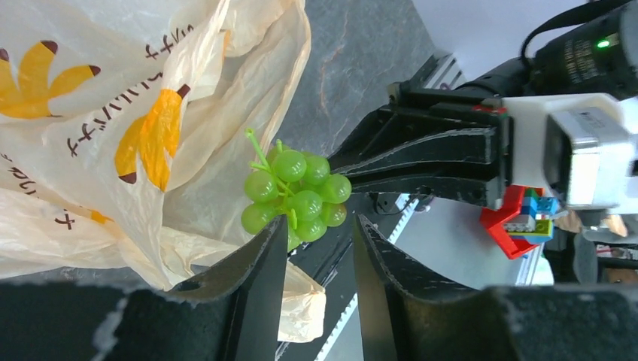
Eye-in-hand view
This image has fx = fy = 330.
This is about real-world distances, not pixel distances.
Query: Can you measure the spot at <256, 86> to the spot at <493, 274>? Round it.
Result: Roughly 0.64 metres
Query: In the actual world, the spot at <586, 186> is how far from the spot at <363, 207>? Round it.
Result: Roughly 0.32 metres
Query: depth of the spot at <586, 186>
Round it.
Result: Roughly 0.16 metres
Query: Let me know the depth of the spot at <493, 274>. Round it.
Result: Roughly 0.69 metres
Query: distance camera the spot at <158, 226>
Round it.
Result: Roughly 0.19 metres
